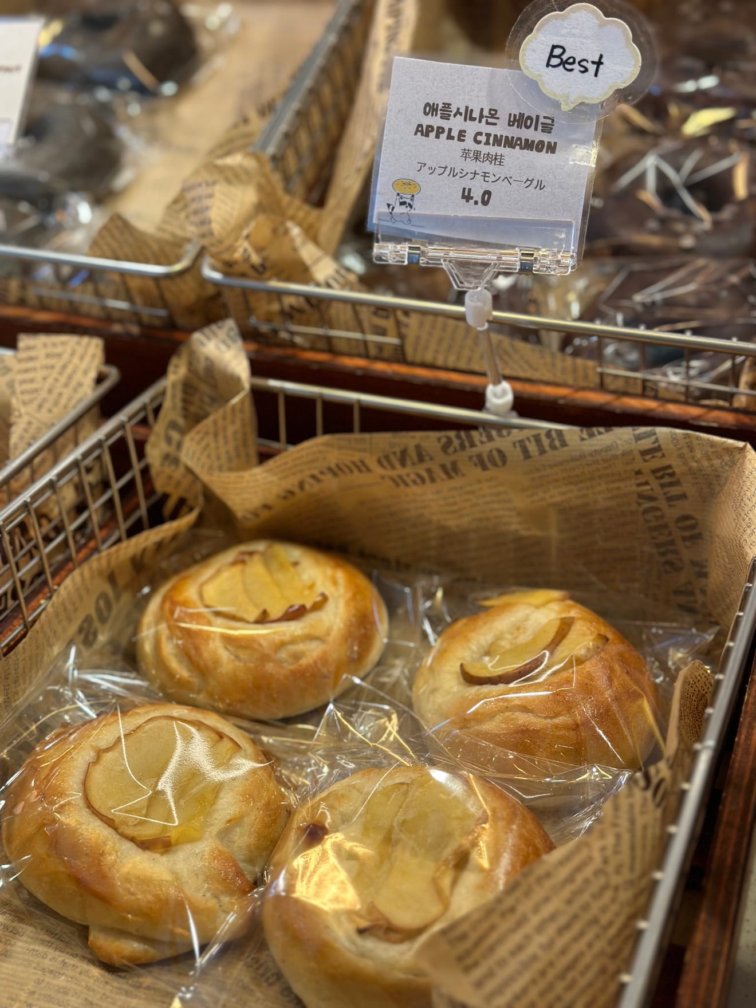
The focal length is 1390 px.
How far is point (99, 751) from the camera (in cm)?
56.1
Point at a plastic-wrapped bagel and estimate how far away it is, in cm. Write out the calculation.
Location: (262, 630)
Endpoints: (137, 646), (387, 616)
Span in pixels = sqrt((387 - 137)**2 + (646 - 616)**2) = 252 px
Physical span ~ 11.2 cm
Distance = focal length * physical span / span in pixels = 1390 * 11.2 / 252 = 61.8 cm
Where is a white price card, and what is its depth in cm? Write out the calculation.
Location: (481, 160)
Endpoints: (384, 134), (590, 189)
Span in pixels = sqrt((590 - 384)**2 + (189 - 134)**2) = 213 px
Physical span ~ 8.5 cm
Distance = focal length * physical span / span in pixels = 1390 * 8.5 / 213 = 55.5 cm
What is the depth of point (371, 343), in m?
0.700
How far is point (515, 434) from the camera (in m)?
0.617
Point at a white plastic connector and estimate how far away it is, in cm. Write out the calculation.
Location: (495, 379)
Endpoints: (475, 290), (503, 416)
Span in pixels = sqrt((503 - 475)**2 + (416 - 290)**2) = 129 px
Physical span ~ 5.6 cm
Distance = focal length * physical span / span in pixels = 1390 * 5.6 / 129 = 60.3 cm
